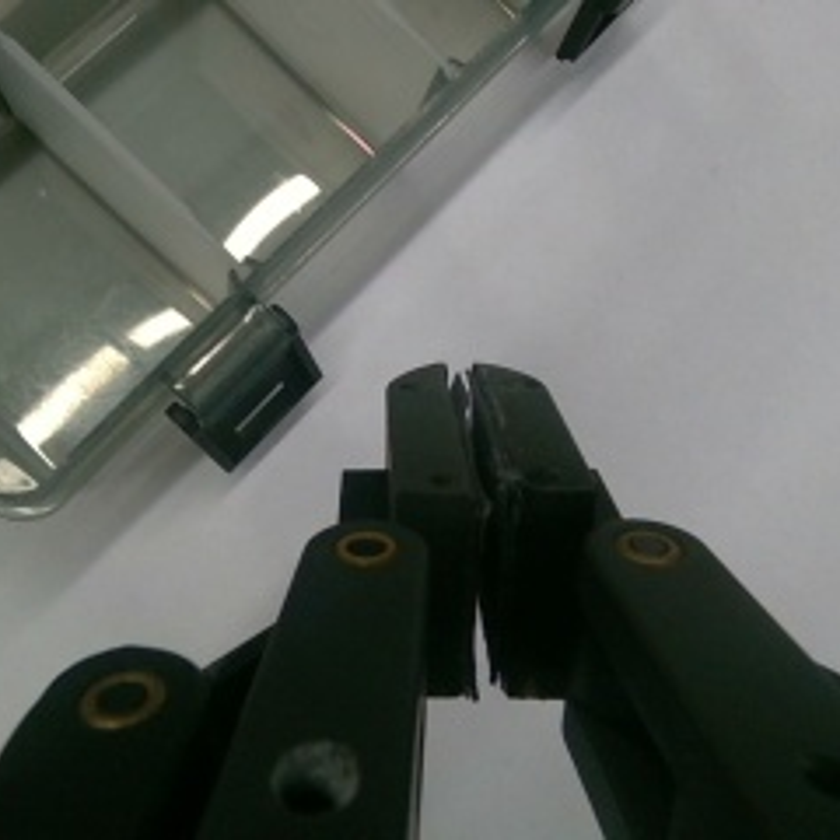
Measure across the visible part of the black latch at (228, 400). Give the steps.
Real size ≈ 2.7 cm
Edges: (190, 439), (299, 330)
Apparent size = √((299 − 190)² + (439 − 330)²) = 154 px
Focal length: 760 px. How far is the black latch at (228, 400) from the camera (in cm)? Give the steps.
Depth = focal length × real size ÷ apparent size = 760 × 2.7 ÷ 154 = 13.3 cm
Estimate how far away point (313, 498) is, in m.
0.159
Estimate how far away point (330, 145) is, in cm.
16.4
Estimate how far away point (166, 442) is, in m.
0.154
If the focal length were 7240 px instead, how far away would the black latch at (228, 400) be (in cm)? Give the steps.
Depth = focal length × real size ÷ apparent size = 7240 × 2.7 ÷ 154 = 126.9 cm
